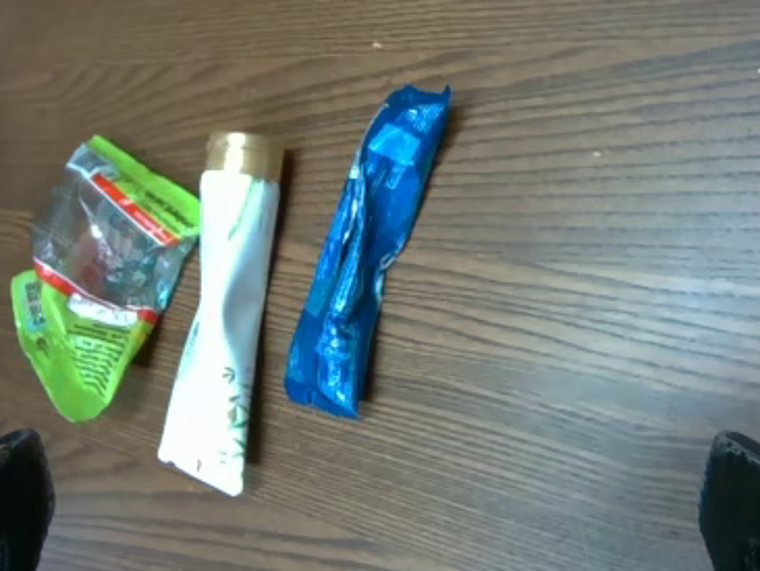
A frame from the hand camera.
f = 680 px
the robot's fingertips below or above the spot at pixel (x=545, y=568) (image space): above
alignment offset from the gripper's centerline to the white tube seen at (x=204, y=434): 10.1 centimeters left / 21.0 centimeters down
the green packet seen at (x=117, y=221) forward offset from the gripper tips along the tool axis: 34.4 centimeters
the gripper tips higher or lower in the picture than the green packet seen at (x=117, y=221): lower
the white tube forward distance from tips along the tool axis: 23.8 centimeters
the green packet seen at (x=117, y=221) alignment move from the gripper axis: 17.6 centimeters left / 11.9 centimeters down
